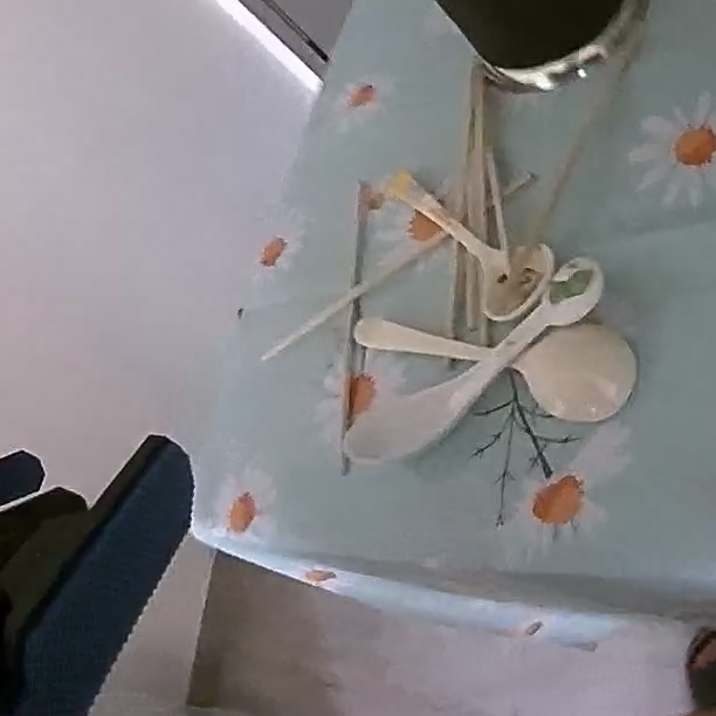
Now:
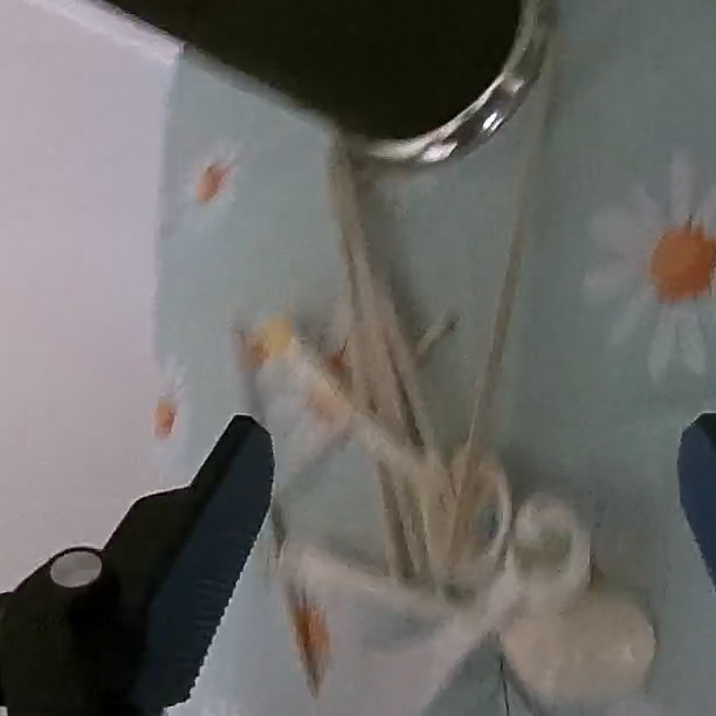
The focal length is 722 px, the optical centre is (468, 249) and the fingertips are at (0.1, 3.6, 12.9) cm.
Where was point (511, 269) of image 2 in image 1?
[579, 144]
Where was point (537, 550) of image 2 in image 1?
[567, 282]
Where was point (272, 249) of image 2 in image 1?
[400, 138]
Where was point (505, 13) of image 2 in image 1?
[612, 0]
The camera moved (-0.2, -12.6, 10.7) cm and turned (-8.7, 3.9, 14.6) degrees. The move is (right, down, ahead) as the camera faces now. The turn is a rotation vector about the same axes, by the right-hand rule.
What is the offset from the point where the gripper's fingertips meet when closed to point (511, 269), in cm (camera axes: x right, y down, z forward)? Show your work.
In image 1: (579, 144)
Lens distortion: small
Corrected for the turn = (579, 144) rotated by (8.7, -3.9, -14.6) degrees = (488, 11)
Parallax in y = 11 - 269 = -258 px
Pixels from centre = 11 - 249 = -238 px
Depth = (focal length × move down - pixels from centre × move ahead) / parallax = (722 × (-12.6) - (-238) × 10.7) / (-258) = (-9097.2 - (-2546.6)) / (-258) = -6550.6 / (-258) = 25.4 cm
Right of the camera = (x - centre x) × depth / focal length = (511 - 468) × 25.4 / 722 = 1.5 cm
Down from the camera = (y - centre y) × depth / focal length = (269 - 249) × 25.4 / 722 = 0.7 cm
From the fingertips = (right, down, depth) - fingertips = (1.5, 0.7, 25.4) - (0.1, 3.6, 12.9) = (1.4, -2.9, 12.5) cm
Between the fingers? no
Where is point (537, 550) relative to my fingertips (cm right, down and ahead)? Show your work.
In image 1: (567, 282)
Lens distortion: large, but it has little effect on this depth
Corrected for the turn = (567, 282) rotated by (8.7, -3.9, -14.6) degrees = (509, 153)
Parallax in y = 153 - 550 = -397 px
Pixels from centre = 153 - 249 = -96 px
Depth = (focal length × move down - pixels from centre × move ahead) / parallax = (722 × (-12.6) - (-96) × 10.7) / (-397) = (-9097.2 - (-1027.2)) / (-397) = -8070 / (-397) = 20.3 cm
Right of the camera ≈ 2.1 cm
Down from the camera ≈ 9.1 cm
From the fingertips = (right, down, depth) - fingertips = (2.1, 9.1, 20.3) - (0.1, 3.6, 12.9) = (2.0, 5.5, 7.4) cm
Between the fingers? no
